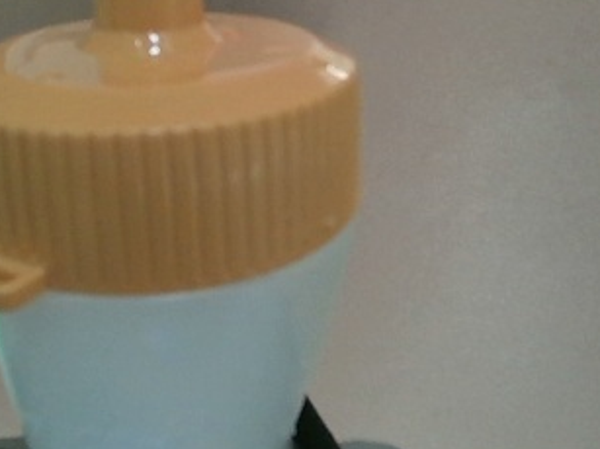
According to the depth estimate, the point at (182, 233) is 0.078 metres from the camera.
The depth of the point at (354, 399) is 0.387 metres.
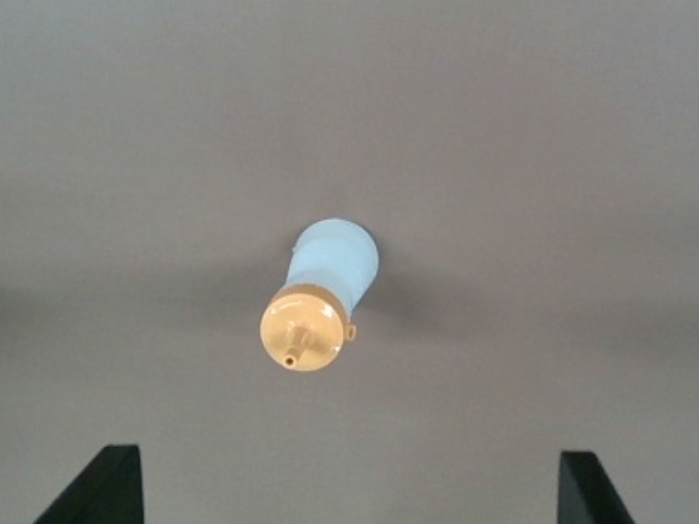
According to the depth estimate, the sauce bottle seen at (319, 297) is 0.451 metres from the camera.
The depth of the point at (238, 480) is 0.684 metres.
